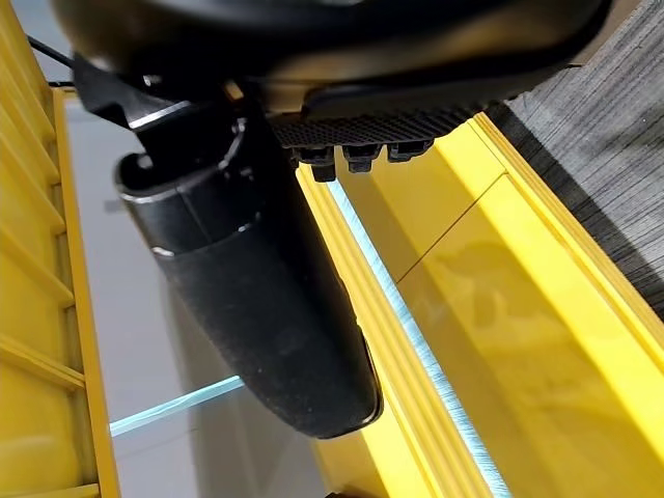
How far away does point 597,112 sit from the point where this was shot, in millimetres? 589 millimetres
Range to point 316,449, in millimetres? 585 millimetres
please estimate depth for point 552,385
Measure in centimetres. 56.6 centimetres
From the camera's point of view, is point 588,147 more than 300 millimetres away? yep
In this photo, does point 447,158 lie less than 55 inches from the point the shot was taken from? yep
